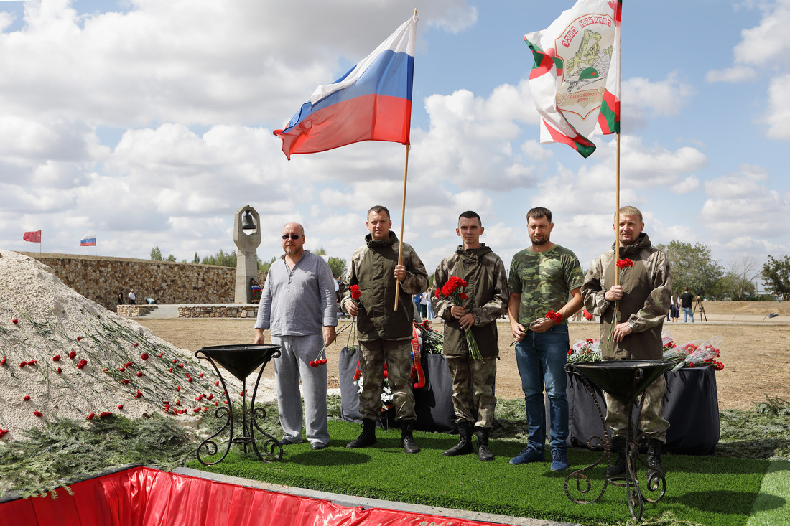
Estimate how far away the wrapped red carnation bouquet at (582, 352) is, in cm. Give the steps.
Edge pixels: (567, 352), (601, 352)
Physical size ≈ 33.4 cm
Size in the image = 601 - 567 = 34 px
Focal length ≈ 560 px
Depth = focal length × physical size / size in the image = 560 × 33.4 / 34 = 550.1 cm
